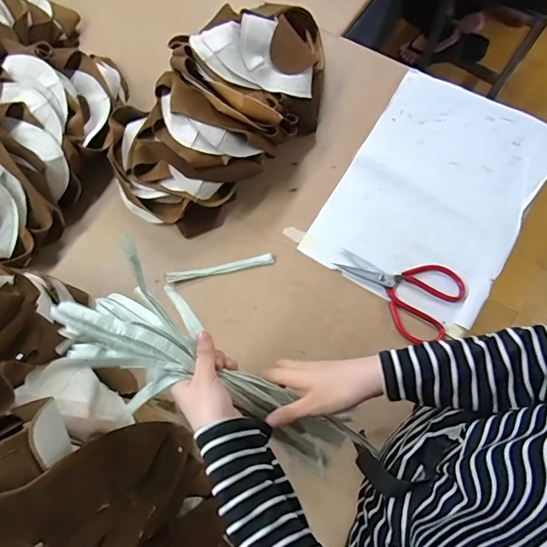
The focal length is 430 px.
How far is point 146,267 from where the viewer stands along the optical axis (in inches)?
29.54

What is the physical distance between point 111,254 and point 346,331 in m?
0.424

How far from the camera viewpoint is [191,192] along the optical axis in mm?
695

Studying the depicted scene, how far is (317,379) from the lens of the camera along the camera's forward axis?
444 mm

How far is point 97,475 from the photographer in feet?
1.482

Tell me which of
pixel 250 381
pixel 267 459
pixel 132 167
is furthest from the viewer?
pixel 132 167

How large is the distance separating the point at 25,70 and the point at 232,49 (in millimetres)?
339

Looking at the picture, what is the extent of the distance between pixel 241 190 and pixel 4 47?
0.445 m

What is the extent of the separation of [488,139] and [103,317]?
28.62 inches

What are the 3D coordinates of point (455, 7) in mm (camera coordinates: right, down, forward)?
(546, -797, 1356)

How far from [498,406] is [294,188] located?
1.651 feet

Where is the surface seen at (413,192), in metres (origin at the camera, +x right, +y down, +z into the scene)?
(0.247, -0.143, 0.782)

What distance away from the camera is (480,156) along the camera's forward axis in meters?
0.795

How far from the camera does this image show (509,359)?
1.329 ft

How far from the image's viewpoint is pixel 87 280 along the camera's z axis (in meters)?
0.735

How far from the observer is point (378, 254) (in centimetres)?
74.8

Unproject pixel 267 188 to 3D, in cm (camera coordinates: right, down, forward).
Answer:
(-1.1, -15.3, 78.5)

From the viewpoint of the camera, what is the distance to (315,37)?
0.839 m

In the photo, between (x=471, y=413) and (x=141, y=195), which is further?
(x=141, y=195)

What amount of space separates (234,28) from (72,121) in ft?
1.022

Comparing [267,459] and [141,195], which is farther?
[141,195]

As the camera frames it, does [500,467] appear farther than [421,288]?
No

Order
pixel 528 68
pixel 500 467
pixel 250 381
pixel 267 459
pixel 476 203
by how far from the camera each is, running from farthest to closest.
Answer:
pixel 528 68 > pixel 476 203 > pixel 250 381 > pixel 267 459 > pixel 500 467
